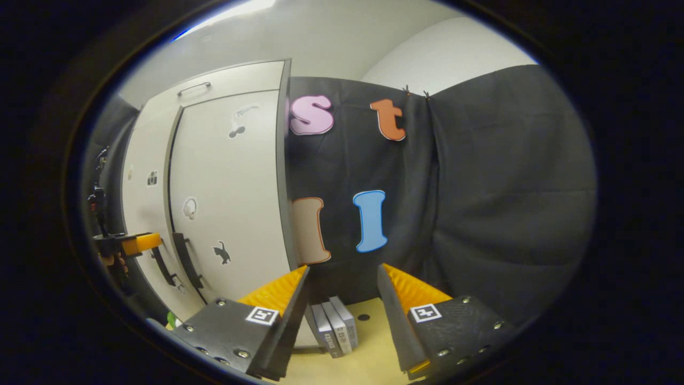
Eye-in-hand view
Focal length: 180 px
Of the two, the black cloth wall at pixel column 481, row 203 and point column 284, row 81, which is closest to the camera? Reply in plain English. I'd say point column 284, row 81.
Depth of point column 420, row 275 from the viewer in centimeters? No need to be exact. Reply in plain English. It's roughly 84 cm from the lens.
is point column 484, row 238 nearer to camera compared to point column 282, row 174 No
Is point column 433, row 188 farther from the camera than point column 201, row 154, or is it the other way around? Reply in plain English. Point column 433, row 188 is the farther one.
